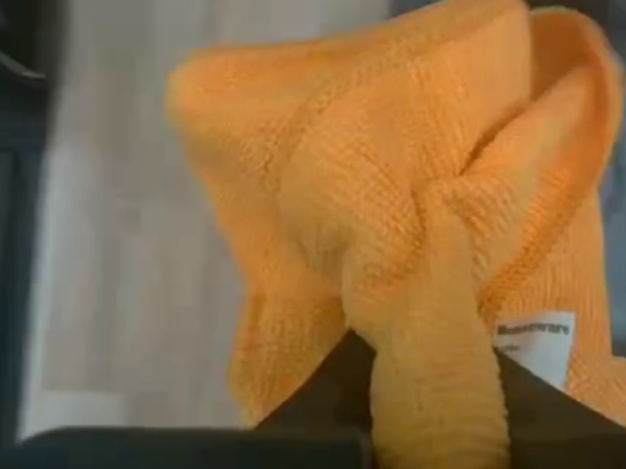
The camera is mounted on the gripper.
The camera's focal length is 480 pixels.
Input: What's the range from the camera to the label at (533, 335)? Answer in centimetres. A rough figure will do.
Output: About 11 centimetres
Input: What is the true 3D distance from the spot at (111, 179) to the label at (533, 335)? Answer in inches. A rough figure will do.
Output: About 6 inches
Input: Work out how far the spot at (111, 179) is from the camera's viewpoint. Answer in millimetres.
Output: About 176 millimetres
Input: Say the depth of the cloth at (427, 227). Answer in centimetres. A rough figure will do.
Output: About 10 centimetres
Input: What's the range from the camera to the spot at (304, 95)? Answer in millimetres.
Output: About 110 millimetres
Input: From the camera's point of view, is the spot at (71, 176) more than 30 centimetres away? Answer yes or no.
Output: No
